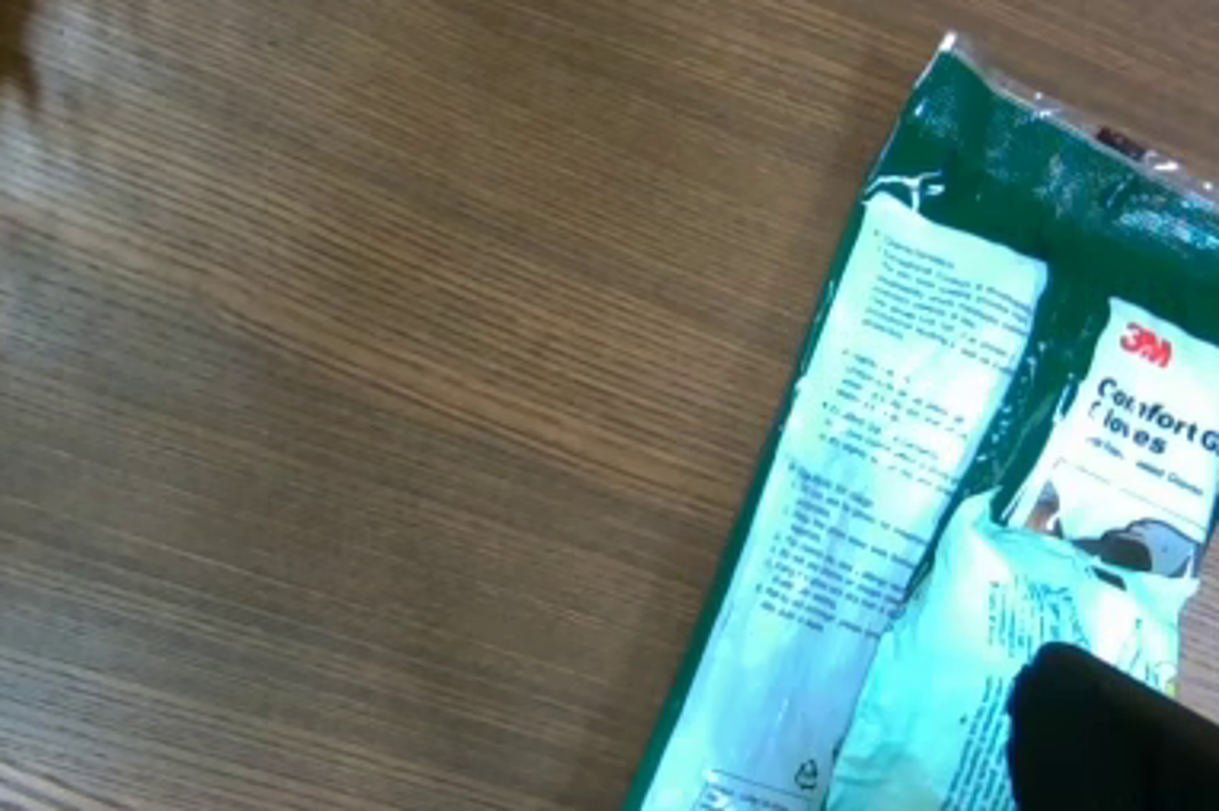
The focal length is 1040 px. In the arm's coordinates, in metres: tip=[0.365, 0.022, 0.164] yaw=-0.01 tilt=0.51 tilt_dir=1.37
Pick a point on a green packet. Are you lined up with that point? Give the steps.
Green packet: pixel (1057, 324)
Going straight down, the gripper lands at: (397, 501)
Gap right in the picture ≈ 0.177 m
Gap up in the picture ≈ 0.048 m
Picture right, in the arm's axes = (cos(yaw), sin(yaw)) = (cos(-0.01), sin(-0.01)) = (1.000, -0.010)
Picture up, in the arm's axes = (-sin(yaw), cos(yaw)) = (0.010, 1.000)
Move = gap right · picture right + gap up · picture up = 0.177 · (1.000, -0.010) + 0.048 · (0.010, 1.000) = (0.177, 0.046) m
Target = tip + move = (0.365, 0.022) + (0.177, 0.046) = (0.542, 0.068) m
Length of the move = √(0.177² + 0.046²) = 0.183 m
Lined up (within 0.02 m)? 0.183 ≥ 0.02, so no
